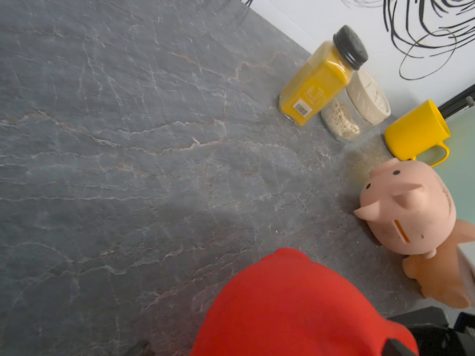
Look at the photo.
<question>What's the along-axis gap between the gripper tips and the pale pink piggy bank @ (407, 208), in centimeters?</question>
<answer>18.4cm</answer>
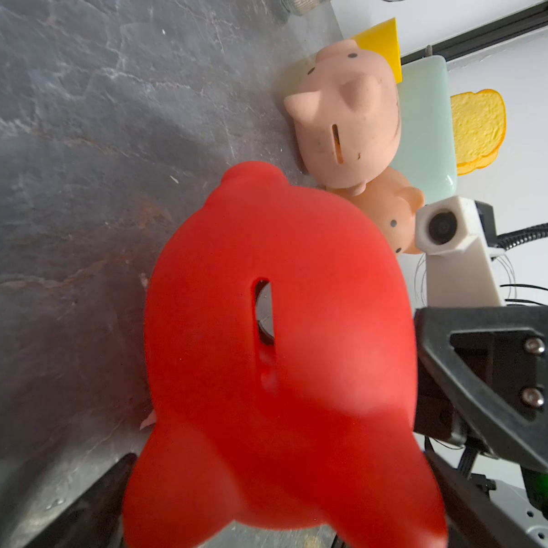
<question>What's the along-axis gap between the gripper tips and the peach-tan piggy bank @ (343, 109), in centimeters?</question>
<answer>22.7cm</answer>
